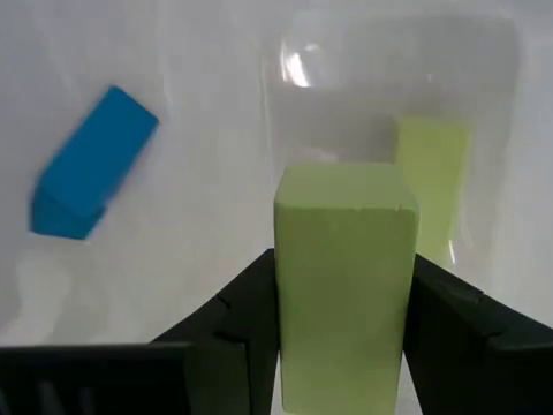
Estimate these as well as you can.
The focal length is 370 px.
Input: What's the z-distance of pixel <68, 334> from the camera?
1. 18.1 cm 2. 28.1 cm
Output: 2.
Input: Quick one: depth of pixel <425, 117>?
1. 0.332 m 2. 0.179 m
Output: 2.
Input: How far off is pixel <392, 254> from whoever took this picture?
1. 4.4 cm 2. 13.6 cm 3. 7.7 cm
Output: 3.
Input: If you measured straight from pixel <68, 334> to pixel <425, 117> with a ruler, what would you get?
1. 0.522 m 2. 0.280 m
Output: 2.
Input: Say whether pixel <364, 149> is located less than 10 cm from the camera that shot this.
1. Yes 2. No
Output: 2.
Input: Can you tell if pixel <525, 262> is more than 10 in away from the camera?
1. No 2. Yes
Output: 1.
